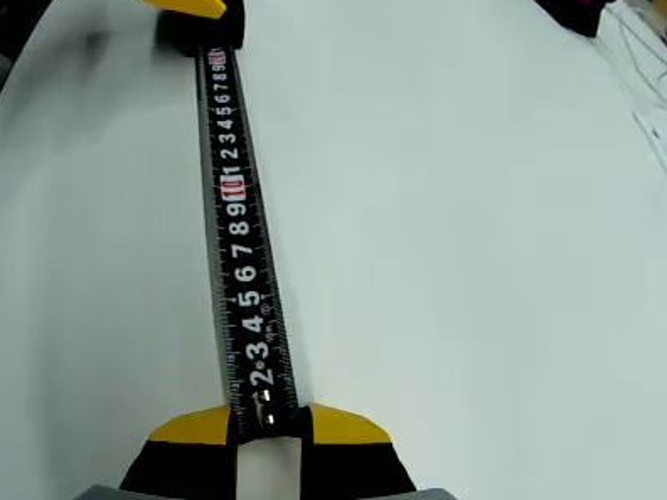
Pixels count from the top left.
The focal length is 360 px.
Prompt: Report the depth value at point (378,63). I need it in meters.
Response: Roughly 0.206 m.

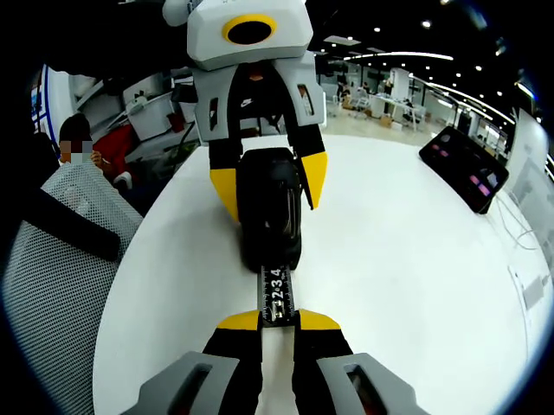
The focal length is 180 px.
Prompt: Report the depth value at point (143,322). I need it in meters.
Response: Roughly 0.119 m.

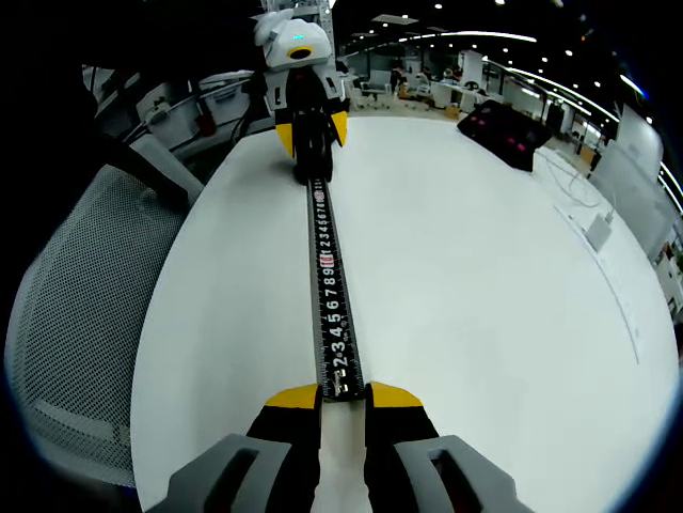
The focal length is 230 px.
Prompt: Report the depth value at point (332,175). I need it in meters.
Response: Roughly 0.272 m.

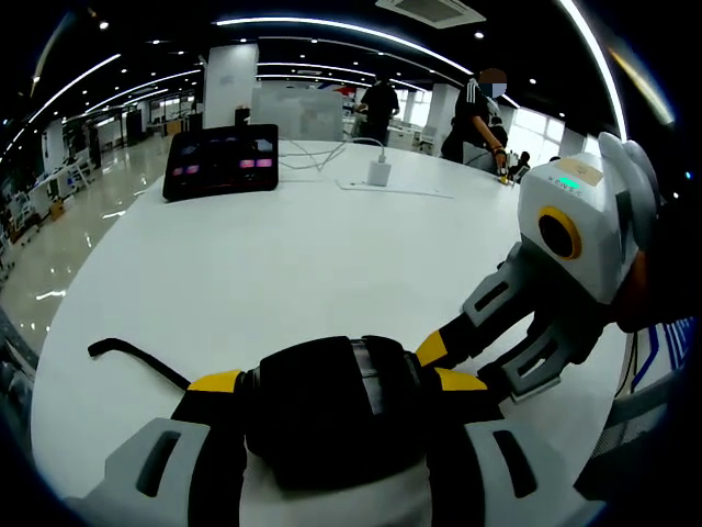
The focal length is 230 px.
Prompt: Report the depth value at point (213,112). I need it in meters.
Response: Roughly 3.071 m.

